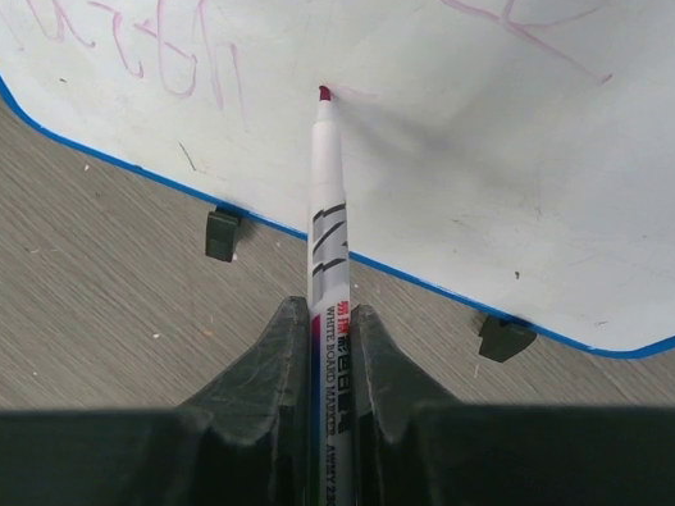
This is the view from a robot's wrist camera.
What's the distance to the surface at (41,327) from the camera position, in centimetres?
Roughly 30.7 centimetres.
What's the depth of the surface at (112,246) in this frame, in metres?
About 0.291 metres.
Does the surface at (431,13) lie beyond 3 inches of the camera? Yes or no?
yes
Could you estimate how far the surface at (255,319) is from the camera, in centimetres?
I'd say 29.4 centimetres.
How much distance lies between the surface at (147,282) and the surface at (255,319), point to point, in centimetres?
That's roughly 6.0 centimetres.
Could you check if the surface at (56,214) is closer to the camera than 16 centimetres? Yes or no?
no
